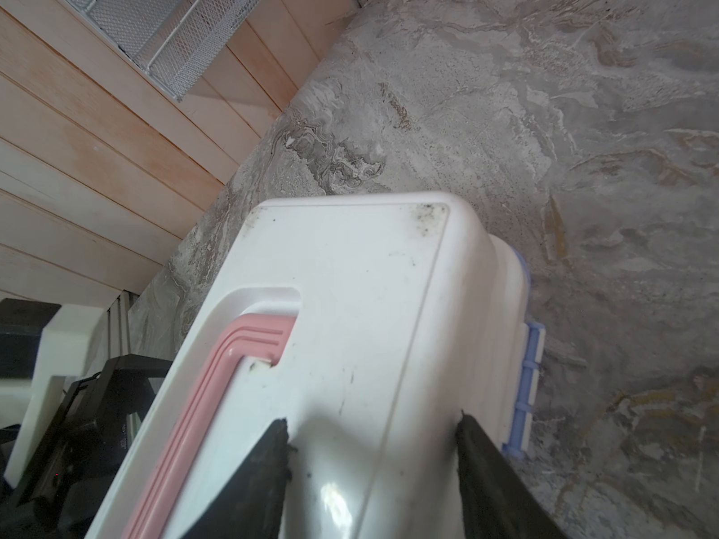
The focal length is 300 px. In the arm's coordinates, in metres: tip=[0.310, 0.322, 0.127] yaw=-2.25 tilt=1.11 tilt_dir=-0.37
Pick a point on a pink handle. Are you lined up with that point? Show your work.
Pink handle: at (256, 333)
Where the gripper would land if lowered vertically: (362, 436)
Offset right in the image ≈ -0.047 m
Offset up in the image ≈ 0.037 m
Image right, in the arm's axes = (cos(yaw), sin(yaw)) = (cos(-2.25), sin(-2.25)) = (-0.628, -0.778)
Image up, in the arm's axes = (-sin(yaw), cos(yaw)) = (0.778, -0.628)
Move = offset right × image right + offset up × image up = -0.047 × (-0.628, -0.778) + 0.037 × (0.778, -0.628) = (0.058, 0.013) m
Target = tip + move = (0.310, 0.322) + (0.058, 0.013) = (0.368, 0.335) m
Length of the move = √(0.058² + 0.013²) = 0.059 m
Lined up (within 0.02 m)? 0.059 ≥ 0.02, so no
